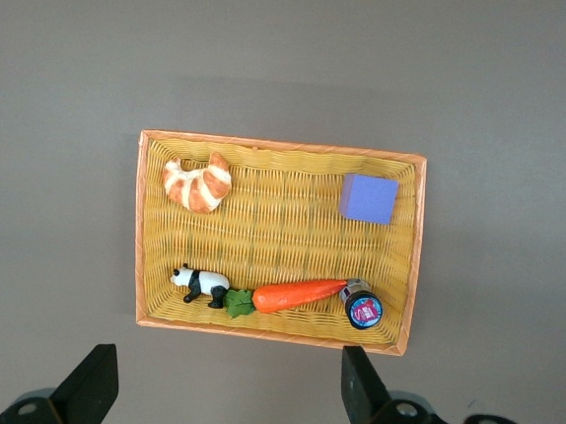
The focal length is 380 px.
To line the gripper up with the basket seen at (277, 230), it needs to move five centimetres right.
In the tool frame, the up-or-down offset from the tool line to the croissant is eight centimetres up.
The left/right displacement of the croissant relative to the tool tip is seven centimetres left.
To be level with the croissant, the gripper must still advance thirty-nine centimetres.
